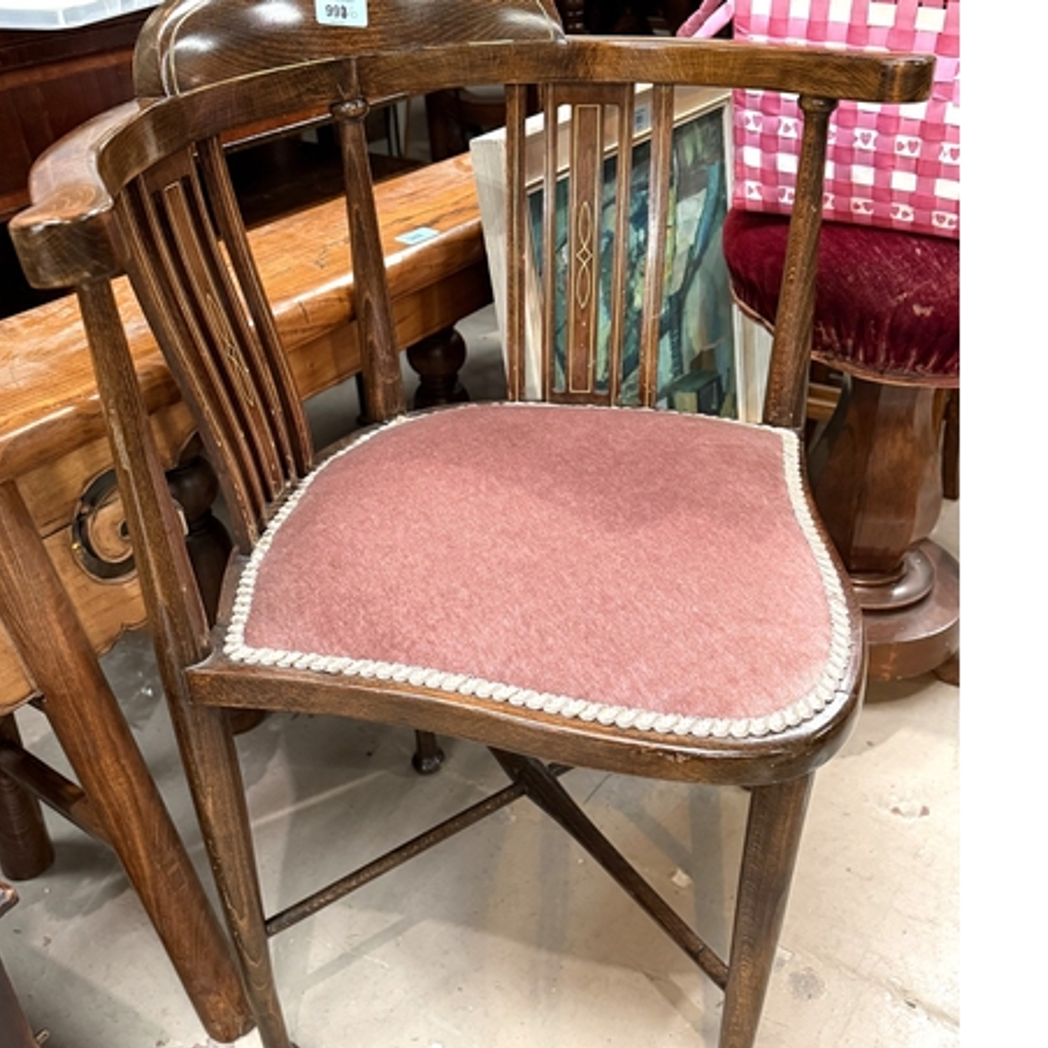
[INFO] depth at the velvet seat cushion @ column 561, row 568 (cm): 121
